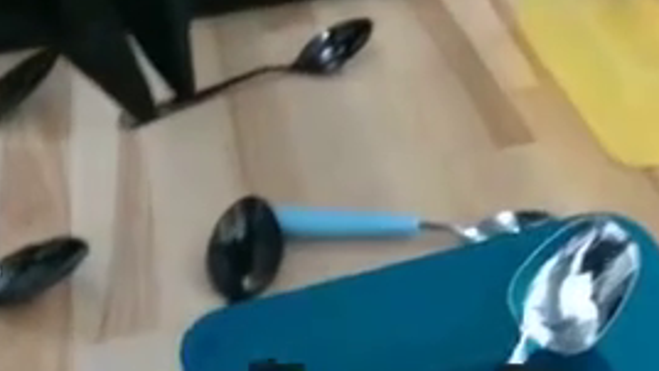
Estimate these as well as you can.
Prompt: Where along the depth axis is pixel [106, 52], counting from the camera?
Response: 290 mm

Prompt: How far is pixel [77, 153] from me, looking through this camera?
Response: 483 mm

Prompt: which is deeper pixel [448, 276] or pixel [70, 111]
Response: pixel [70, 111]

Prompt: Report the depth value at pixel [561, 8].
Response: 472 mm

